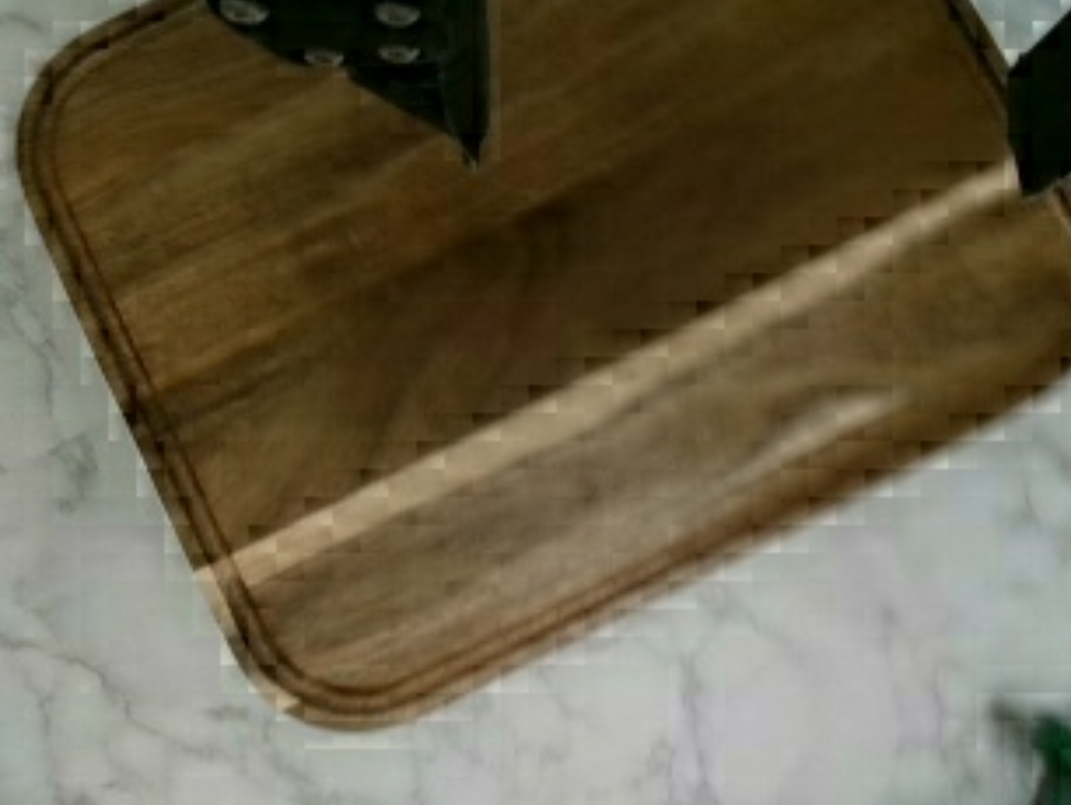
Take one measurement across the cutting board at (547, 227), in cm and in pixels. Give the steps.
Physical size ≈ 39.8 cm
Endpoints: (134, 434), (973, 14)
Size in the image = √((973 − 134)² + (434 − 14)²) = 938 px
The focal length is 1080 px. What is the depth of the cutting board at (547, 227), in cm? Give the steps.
Depth = focal length × physical size ÷ size in the image = 1080 × 39.8 ÷ 938 = 45.8 cm
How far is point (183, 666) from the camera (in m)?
0.45
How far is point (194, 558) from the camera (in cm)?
43.8
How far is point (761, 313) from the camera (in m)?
0.45
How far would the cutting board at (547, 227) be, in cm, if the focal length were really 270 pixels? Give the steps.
Depth = focal length × physical size ÷ size in the image = 270 × 39.8 ÷ 938 = 11.5 cm
